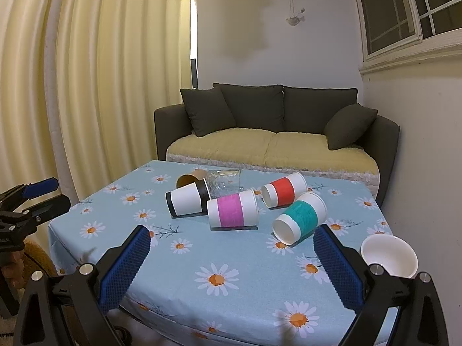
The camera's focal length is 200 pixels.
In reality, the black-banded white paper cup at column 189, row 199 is 6.2 cm wide.
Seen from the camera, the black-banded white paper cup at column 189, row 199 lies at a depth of 40.9 cm.
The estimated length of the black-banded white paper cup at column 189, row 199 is 9.1 cm.
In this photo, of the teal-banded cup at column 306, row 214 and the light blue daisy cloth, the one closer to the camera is the light blue daisy cloth.
